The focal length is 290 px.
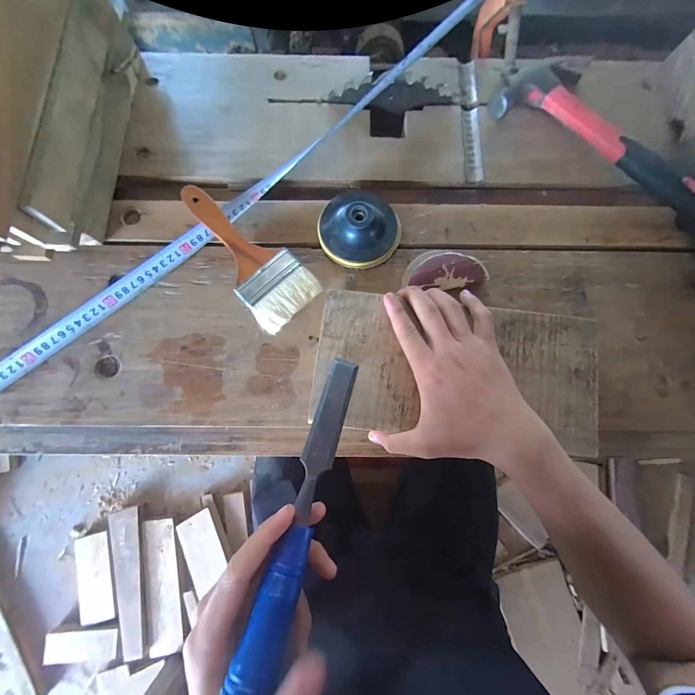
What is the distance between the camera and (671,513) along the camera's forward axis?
1.075 meters

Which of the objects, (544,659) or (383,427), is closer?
(383,427)

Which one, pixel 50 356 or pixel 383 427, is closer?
pixel 383 427

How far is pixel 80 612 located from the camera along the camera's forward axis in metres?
1.028

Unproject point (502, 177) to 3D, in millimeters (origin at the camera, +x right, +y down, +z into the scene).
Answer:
(190, -207, 359)

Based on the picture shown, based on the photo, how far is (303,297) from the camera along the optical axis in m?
0.321

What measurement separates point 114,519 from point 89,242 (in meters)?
1.145

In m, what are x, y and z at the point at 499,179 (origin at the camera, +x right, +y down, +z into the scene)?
(0.186, -0.206, 0.360)

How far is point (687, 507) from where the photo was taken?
1.090 meters

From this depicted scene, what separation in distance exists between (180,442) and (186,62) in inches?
19.42

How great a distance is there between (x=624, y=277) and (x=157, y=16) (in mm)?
832

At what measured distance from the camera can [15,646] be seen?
1022mm

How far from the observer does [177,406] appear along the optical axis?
306 millimetres

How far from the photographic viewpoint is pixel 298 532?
19.4cm

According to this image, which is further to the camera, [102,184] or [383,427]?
[102,184]

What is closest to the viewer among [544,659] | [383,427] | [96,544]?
[383,427]

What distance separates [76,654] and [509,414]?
1716 mm

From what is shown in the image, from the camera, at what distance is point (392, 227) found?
334 millimetres

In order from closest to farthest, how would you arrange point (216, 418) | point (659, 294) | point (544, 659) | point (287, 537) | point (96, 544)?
point (287, 537) < point (216, 418) < point (659, 294) < point (544, 659) < point (96, 544)

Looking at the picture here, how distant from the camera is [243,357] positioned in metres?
0.319

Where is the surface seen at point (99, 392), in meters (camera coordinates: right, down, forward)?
(-0.260, 0.047, 0.308)

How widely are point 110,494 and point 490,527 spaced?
1.328 m

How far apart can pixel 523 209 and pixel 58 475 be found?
5.421 feet
